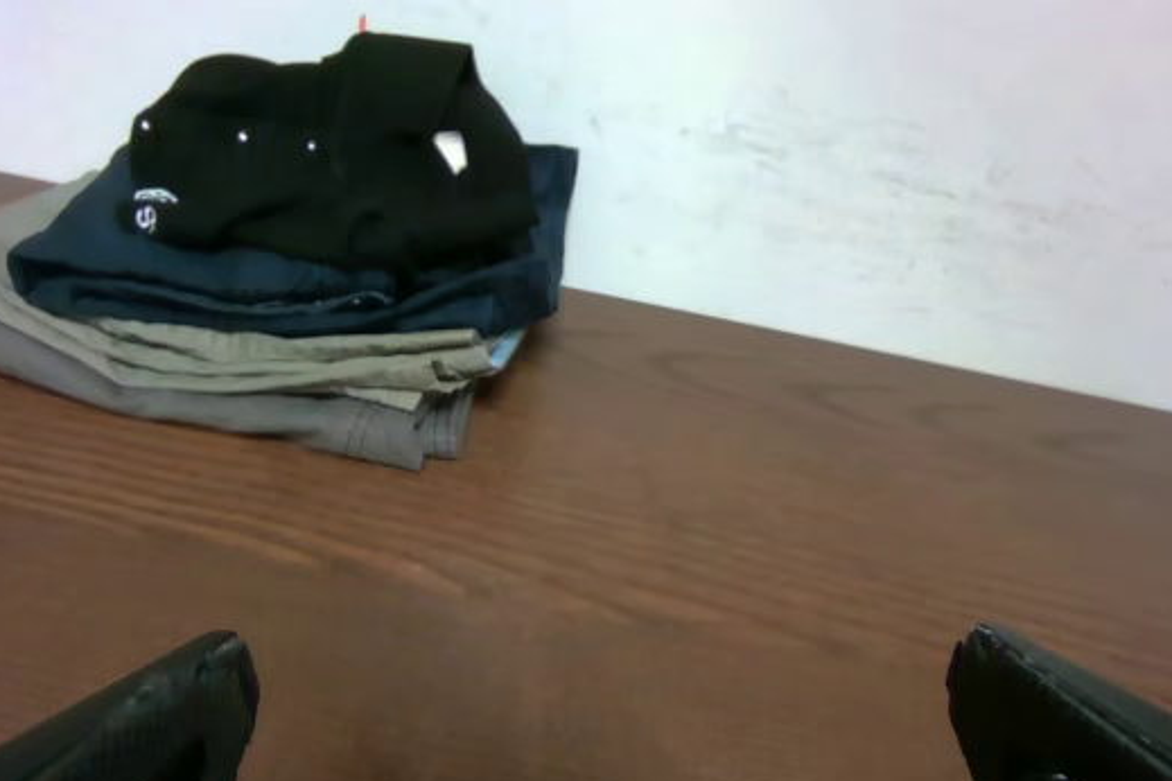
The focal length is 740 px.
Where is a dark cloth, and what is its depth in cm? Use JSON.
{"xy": [292, 154], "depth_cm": 40.0}
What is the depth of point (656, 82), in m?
0.52
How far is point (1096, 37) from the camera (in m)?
0.50
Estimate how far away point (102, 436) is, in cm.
34.9
